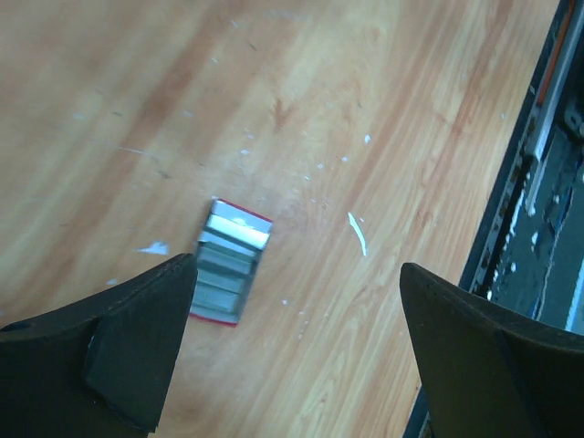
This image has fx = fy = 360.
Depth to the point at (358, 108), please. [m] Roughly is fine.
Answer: 0.27 meters
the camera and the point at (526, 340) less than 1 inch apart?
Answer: no
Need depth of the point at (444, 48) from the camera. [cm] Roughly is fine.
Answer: 31 centimeters
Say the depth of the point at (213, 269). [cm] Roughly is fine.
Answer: 20 centimeters
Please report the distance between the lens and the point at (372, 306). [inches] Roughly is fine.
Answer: 10 inches
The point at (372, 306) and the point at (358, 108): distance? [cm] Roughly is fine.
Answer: 15 centimeters
